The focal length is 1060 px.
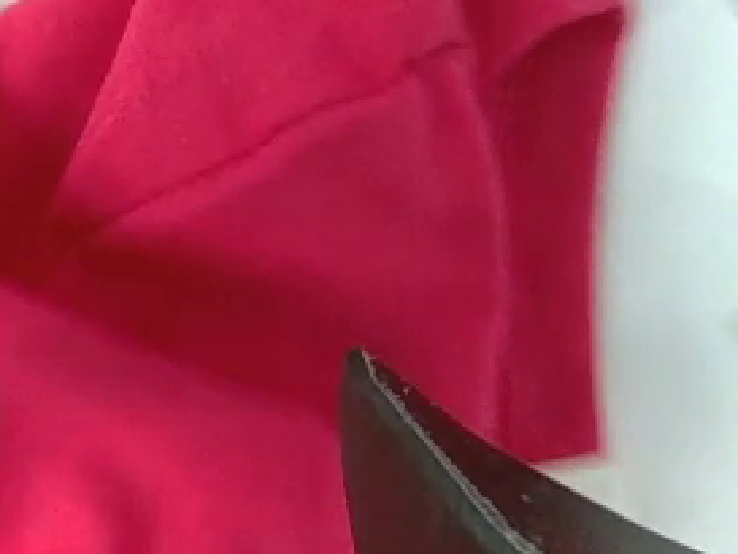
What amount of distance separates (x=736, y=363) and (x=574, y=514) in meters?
0.108

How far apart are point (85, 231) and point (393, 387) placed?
0.076 m

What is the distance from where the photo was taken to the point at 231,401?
0.185 meters

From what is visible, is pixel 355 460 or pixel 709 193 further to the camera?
pixel 709 193

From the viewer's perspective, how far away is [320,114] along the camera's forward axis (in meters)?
0.177

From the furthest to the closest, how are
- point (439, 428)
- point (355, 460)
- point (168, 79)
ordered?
point (168, 79)
point (355, 460)
point (439, 428)

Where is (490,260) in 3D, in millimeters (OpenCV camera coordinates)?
(20, -3, 183)

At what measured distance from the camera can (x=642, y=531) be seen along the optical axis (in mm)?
92

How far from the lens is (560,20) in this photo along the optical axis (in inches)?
7.22

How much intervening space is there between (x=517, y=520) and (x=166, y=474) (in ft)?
0.350

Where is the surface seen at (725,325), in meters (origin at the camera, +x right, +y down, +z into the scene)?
(0.059, 0.008, 0.193)

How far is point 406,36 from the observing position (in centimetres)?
17.5

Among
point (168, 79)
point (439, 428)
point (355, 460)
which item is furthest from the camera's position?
point (168, 79)

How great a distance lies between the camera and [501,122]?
0.185 m

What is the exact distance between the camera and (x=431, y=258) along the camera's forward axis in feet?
0.598

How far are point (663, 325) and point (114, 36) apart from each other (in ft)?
0.355

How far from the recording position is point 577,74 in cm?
18.9

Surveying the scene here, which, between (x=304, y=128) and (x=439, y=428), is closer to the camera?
(x=439, y=428)

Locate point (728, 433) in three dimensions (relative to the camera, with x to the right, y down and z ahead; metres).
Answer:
(0.060, 0.026, 0.193)

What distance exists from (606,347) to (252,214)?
6.6 centimetres

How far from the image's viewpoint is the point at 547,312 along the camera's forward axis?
0.189m
